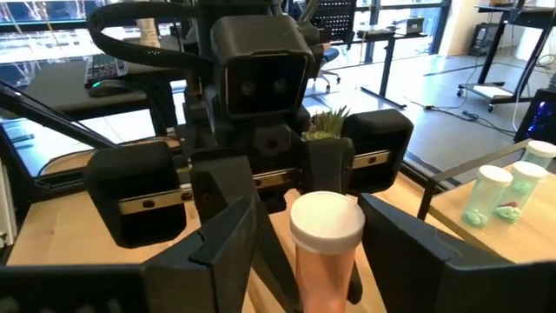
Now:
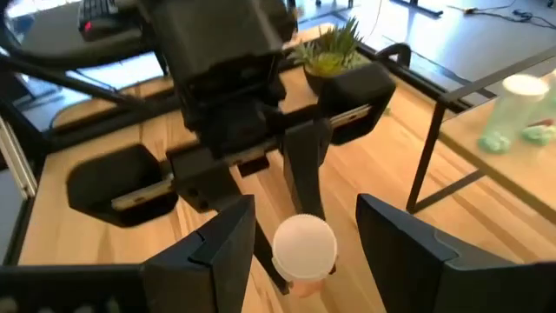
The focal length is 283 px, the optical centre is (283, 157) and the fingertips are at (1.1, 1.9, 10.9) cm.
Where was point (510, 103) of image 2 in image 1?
[485, 186]
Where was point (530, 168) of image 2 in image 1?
[504, 239]
